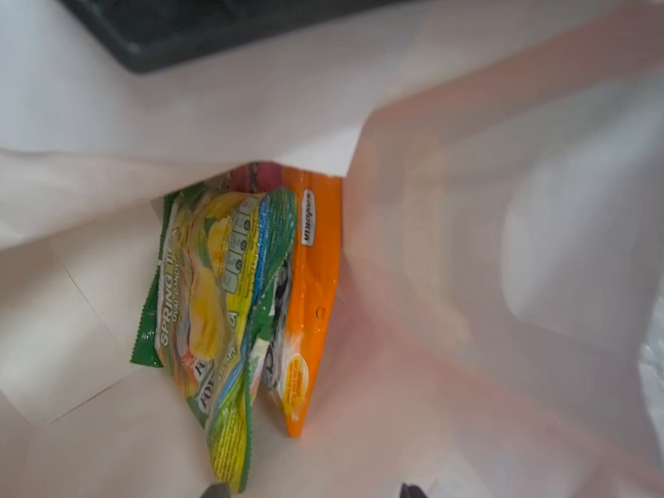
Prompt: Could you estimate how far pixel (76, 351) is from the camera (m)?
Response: 0.243m.

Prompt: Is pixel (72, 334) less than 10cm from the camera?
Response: No.

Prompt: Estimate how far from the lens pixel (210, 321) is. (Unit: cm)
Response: 18.8cm.

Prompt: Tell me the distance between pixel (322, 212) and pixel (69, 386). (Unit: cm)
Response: 21.5cm.

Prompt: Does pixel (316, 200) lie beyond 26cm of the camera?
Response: No.

